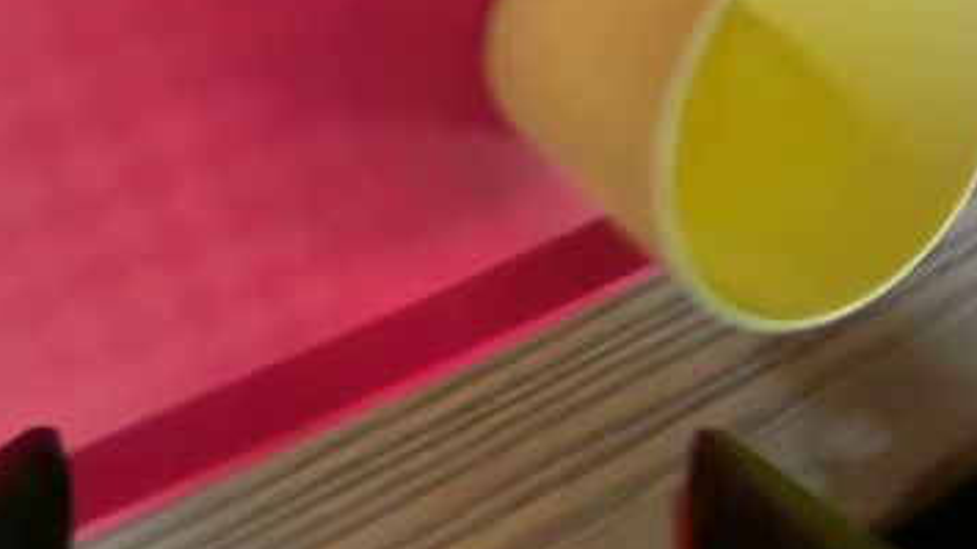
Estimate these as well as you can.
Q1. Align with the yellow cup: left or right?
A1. Right.

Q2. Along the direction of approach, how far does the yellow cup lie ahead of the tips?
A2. About 4.6 inches.

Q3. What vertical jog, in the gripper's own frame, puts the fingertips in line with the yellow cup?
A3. 0.3 inches up.

